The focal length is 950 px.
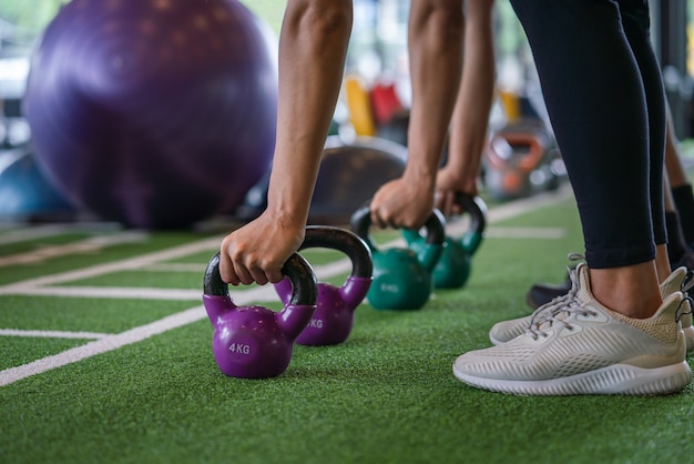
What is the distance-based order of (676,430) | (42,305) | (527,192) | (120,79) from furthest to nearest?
(527,192)
(120,79)
(42,305)
(676,430)

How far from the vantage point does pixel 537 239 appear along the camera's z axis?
4672 millimetres

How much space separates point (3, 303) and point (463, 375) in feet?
5.76

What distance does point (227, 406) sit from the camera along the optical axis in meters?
1.74

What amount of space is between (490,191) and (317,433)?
5870 millimetres

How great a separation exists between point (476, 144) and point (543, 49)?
1.32m

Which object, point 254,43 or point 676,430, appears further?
point 254,43

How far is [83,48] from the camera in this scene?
4.62 metres

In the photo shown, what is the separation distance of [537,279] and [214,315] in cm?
170

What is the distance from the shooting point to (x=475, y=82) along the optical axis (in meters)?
3.15

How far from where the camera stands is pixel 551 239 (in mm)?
4629

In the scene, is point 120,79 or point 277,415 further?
point 120,79

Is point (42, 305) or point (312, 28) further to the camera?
point (42, 305)

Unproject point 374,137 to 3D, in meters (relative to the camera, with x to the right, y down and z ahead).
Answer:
(0.30, -1.03, 10.35)

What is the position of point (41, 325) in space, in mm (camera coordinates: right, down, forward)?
(-844, 259, 2631)

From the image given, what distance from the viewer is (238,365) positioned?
1936 mm

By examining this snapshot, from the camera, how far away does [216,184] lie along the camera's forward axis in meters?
4.93

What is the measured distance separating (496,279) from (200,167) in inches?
76.0

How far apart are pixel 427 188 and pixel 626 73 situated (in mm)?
1024

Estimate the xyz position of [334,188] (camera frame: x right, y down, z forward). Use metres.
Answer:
(-0.07, -0.24, 5.28)

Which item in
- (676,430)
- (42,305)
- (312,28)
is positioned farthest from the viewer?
(42,305)

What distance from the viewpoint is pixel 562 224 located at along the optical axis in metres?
5.31

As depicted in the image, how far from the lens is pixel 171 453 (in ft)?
4.80
